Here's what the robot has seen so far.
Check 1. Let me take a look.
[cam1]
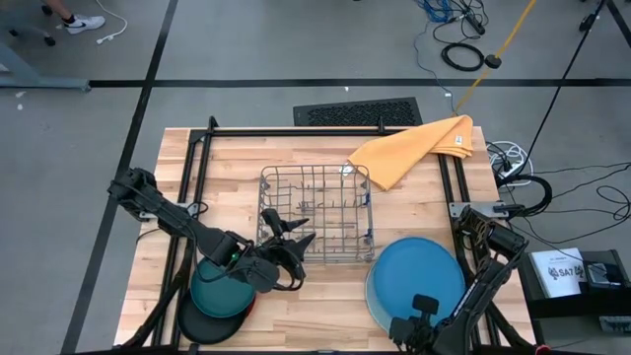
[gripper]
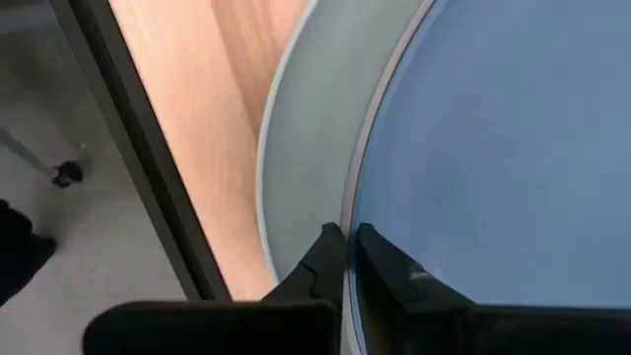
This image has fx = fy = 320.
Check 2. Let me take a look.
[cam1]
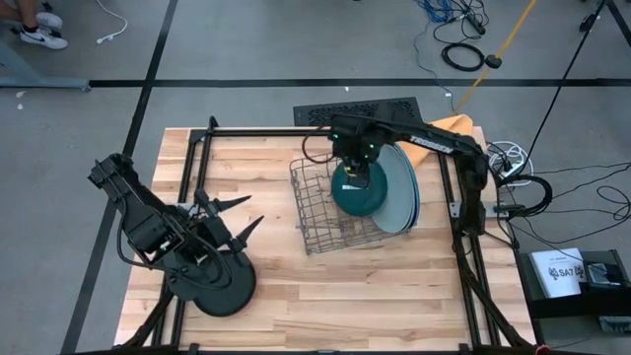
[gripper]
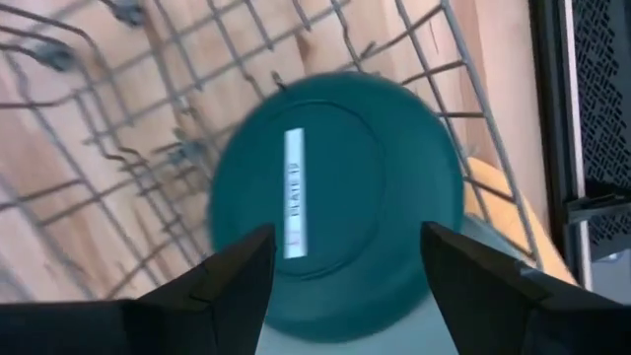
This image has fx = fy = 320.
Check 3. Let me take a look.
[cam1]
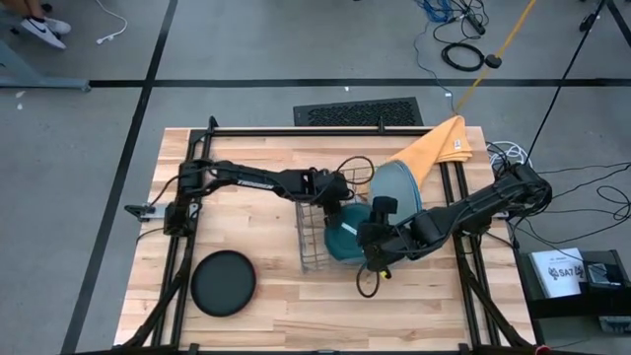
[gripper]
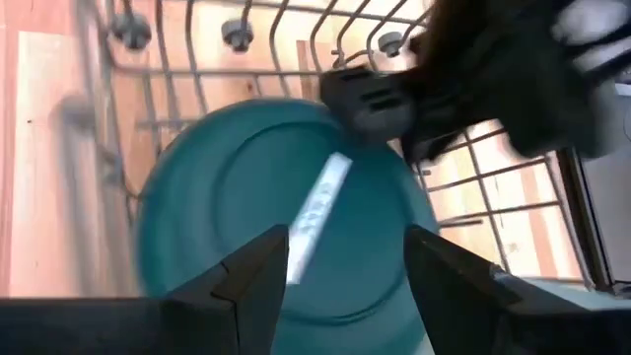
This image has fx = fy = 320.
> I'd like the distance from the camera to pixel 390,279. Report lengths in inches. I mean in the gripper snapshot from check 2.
Along the camera's viewing axis, pixel 390,279 is 7.0 inches out.
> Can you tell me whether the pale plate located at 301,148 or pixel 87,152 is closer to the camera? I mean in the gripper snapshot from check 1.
In the comparison between the pale plate located at 301,148 and pixel 87,152, the closer to the camera is the pale plate located at 301,148.
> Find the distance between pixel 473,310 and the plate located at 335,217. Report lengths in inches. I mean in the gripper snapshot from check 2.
A straight line from pixel 473,310 to the plate located at 335,217 would be 4.8 inches long.
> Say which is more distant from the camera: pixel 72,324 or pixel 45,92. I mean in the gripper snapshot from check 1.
Seen from the camera, of pixel 72,324 and pixel 45,92 the further one is pixel 72,324.
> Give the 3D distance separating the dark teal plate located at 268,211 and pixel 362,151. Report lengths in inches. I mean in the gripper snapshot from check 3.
The distance from the dark teal plate located at 268,211 to pixel 362,151 is 3.1 inches.
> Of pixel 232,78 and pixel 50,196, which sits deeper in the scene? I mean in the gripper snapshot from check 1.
From the camera's viewpoint, the farther of pixel 232,78 and pixel 50,196 is pixel 50,196.
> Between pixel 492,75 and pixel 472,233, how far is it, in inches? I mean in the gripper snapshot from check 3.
distance from pixel 472,233 to pixel 492,75 is roughly 9.0 inches
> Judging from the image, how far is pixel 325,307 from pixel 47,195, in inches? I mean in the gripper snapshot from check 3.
The distance from pixel 325,307 to pixel 47,195 is 8.3 inches.
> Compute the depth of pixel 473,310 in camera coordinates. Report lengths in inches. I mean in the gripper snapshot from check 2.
The range from the camera to pixel 473,310 is 2.9 inches.
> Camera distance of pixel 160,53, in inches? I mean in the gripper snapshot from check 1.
The distance from the camera to pixel 160,53 comes out to 5.1 inches.
